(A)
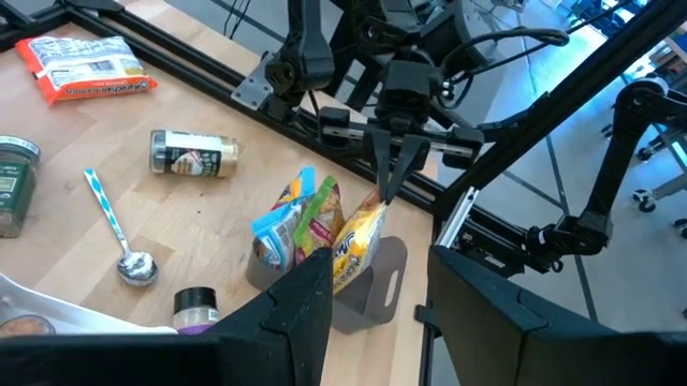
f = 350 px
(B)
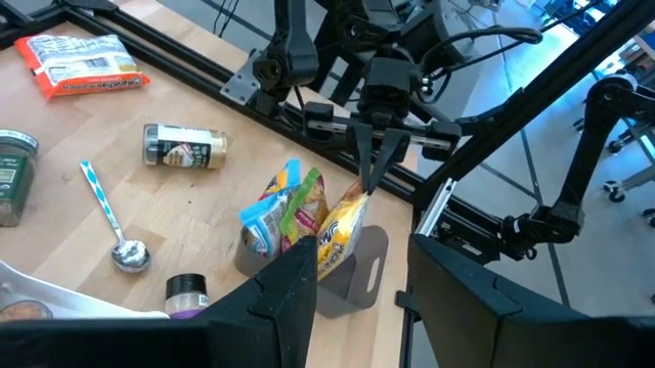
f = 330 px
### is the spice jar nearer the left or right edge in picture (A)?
left

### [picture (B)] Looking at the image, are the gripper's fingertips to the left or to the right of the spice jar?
right

